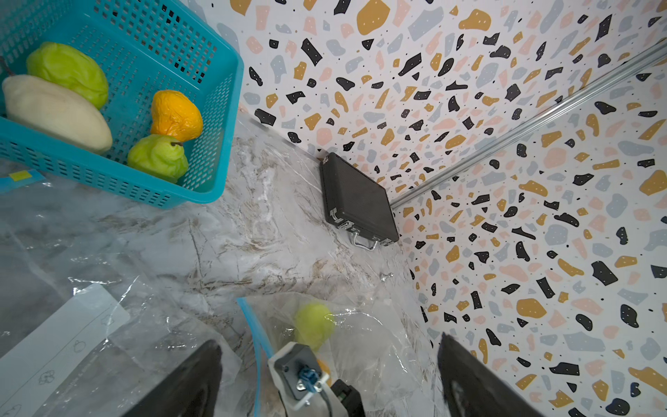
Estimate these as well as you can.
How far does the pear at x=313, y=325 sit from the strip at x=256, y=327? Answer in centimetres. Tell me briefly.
Just about 11.9 cm.

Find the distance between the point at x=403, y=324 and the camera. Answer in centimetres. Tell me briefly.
70.5 cm.

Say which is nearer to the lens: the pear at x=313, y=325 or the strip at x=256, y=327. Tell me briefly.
The strip.

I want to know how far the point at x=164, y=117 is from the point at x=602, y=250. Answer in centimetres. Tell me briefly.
Around 103.5 cm.

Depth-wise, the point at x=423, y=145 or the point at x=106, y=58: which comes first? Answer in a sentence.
The point at x=106, y=58 is nearer.

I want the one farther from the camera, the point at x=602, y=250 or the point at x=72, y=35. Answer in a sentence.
The point at x=602, y=250 lies farther out.

